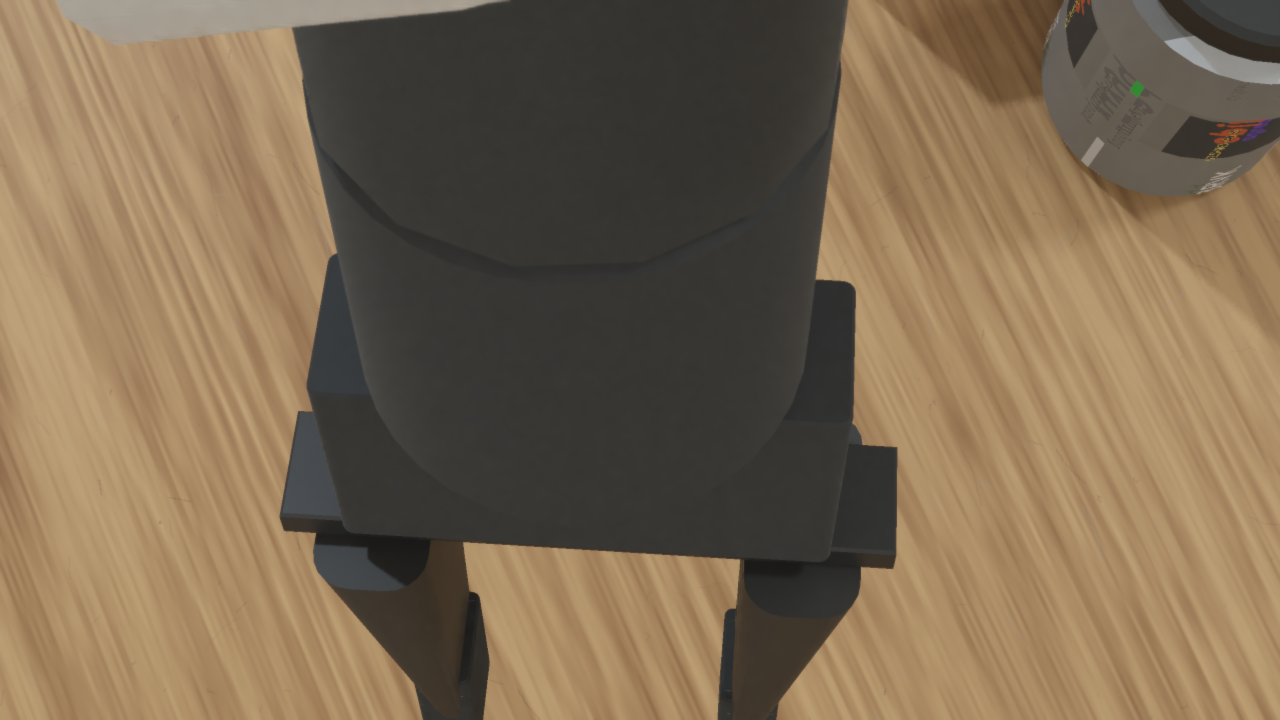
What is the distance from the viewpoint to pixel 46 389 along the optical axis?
62.0 cm

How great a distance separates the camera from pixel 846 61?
0.638 meters

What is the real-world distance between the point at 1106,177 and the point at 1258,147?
0.051m

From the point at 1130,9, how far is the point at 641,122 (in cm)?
35.1

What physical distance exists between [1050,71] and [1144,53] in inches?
3.14

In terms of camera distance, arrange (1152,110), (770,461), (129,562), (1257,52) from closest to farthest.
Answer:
(770,461) → (1257,52) → (1152,110) → (129,562)

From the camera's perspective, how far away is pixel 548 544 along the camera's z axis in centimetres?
32.9

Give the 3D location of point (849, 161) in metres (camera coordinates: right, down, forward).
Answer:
(0.062, -0.059, 0.632)

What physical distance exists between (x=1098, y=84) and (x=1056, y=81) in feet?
0.116

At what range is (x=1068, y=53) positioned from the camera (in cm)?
59.2

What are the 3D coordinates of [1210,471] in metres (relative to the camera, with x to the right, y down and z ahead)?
(0.165, 0.032, 0.613)

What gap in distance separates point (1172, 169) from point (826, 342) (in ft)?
1.074

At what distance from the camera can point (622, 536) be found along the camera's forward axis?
32.5cm

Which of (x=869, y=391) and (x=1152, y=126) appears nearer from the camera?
(x=1152, y=126)

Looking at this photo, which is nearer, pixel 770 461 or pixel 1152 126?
pixel 770 461

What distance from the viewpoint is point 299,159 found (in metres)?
0.633

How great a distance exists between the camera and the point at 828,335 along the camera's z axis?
29.9 centimetres

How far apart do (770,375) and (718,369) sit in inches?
0.63

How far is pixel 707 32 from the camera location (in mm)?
201

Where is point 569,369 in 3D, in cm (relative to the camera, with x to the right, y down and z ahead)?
(-0.8, 0.1, 24.6)

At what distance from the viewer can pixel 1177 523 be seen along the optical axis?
611mm

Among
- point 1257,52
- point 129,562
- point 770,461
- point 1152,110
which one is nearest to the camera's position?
point 770,461

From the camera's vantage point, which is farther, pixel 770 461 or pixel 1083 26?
pixel 1083 26
